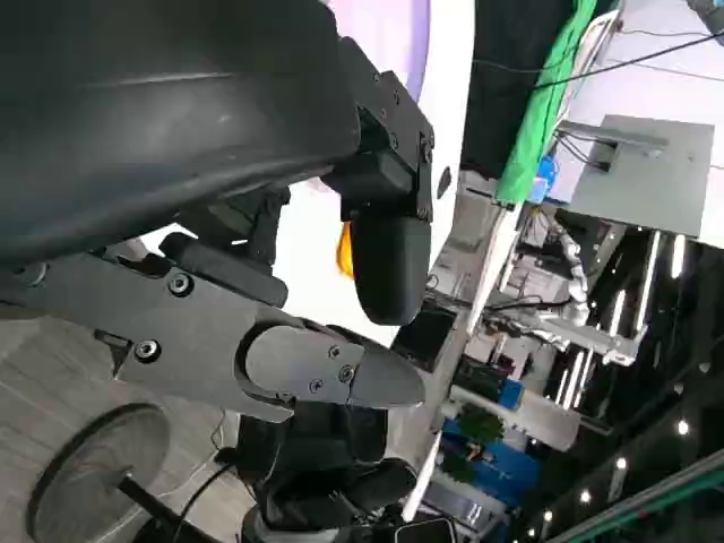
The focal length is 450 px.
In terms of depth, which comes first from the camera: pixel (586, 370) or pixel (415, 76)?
Pixel (415, 76)

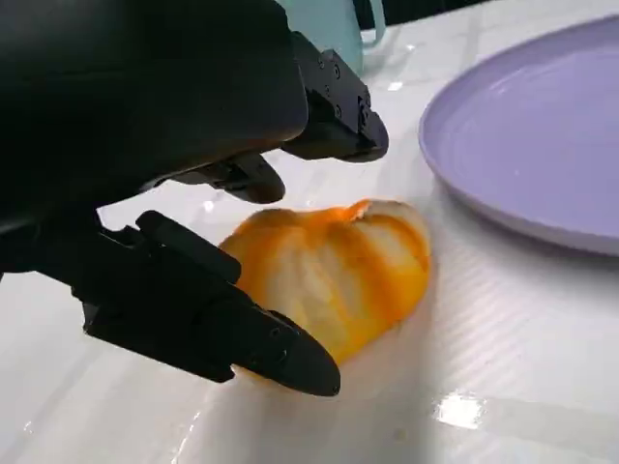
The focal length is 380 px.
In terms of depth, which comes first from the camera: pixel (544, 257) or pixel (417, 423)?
Pixel (417, 423)

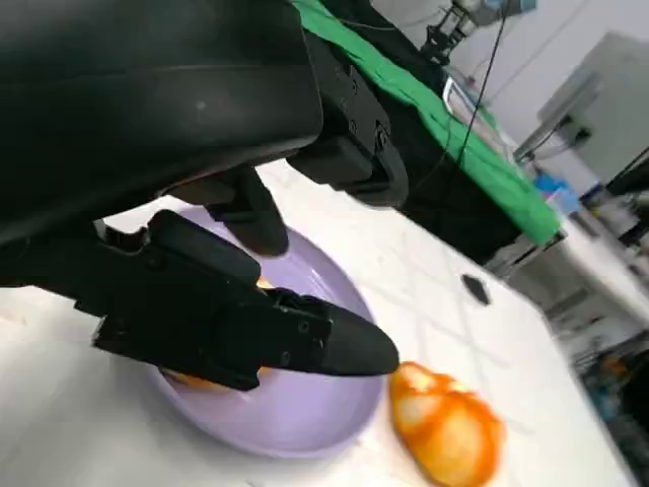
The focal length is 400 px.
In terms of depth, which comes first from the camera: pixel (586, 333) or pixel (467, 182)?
Pixel (467, 182)

